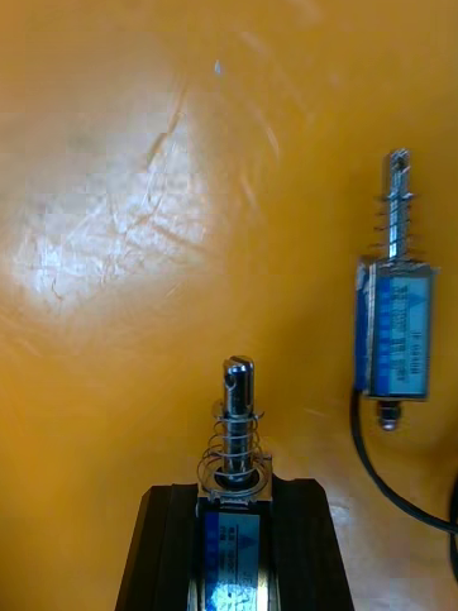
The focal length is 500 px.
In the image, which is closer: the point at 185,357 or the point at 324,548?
the point at 324,548

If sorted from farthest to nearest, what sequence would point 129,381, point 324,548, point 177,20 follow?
point 129,381 > point 177,20 > point 324,548

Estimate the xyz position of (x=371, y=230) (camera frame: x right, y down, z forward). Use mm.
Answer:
(34, -18, 116)

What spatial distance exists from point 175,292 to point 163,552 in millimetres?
57

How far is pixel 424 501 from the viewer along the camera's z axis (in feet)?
0.428

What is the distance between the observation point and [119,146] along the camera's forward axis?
0.115m

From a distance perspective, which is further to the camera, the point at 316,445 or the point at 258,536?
the point at 316,445

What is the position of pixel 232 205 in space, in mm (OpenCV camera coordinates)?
(1, -24, 117)

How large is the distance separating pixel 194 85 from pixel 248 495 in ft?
0.292

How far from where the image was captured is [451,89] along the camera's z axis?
4.23 inches

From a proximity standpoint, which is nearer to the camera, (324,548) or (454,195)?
(324,548)

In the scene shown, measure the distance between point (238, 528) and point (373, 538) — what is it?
0.054 m

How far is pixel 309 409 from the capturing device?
12.7 cm

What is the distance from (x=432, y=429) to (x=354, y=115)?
0.079m

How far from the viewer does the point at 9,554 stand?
0.467ft

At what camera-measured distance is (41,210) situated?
0.120 m

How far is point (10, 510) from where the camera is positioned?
13.9cm

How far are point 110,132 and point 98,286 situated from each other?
3.7 centimetres

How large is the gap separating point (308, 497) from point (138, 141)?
0.281 feet

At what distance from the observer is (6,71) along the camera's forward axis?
0.113 metres

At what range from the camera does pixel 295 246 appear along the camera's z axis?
11.8cm

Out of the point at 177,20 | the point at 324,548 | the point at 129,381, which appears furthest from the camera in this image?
the point at 129,381

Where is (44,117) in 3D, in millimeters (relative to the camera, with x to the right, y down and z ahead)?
(-44, -45, 115)
